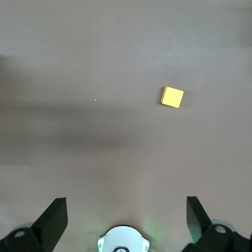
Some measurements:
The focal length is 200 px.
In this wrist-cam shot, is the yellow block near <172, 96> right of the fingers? Yes
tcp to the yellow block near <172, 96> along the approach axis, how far Roughly 16.6 in ahead of the tips.
